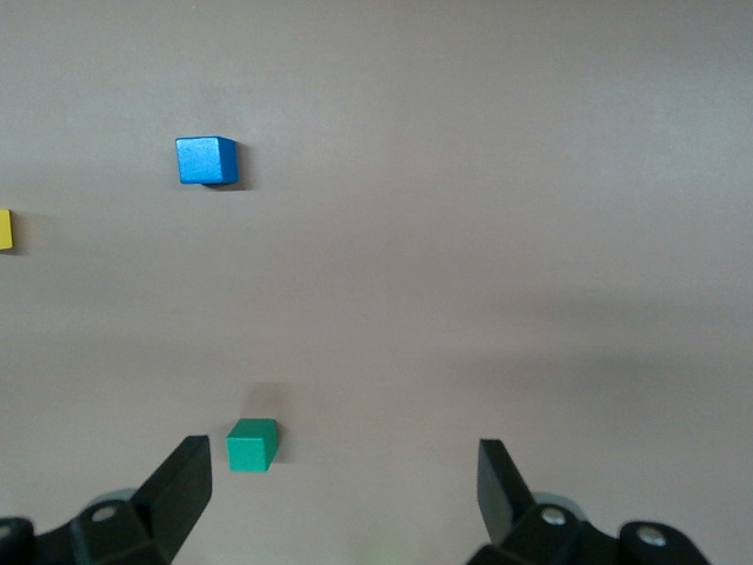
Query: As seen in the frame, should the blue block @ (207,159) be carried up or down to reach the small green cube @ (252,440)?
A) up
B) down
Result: B) down
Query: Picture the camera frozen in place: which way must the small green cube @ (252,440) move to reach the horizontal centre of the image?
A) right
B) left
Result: A) right
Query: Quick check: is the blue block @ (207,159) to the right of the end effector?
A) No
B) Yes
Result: A) No
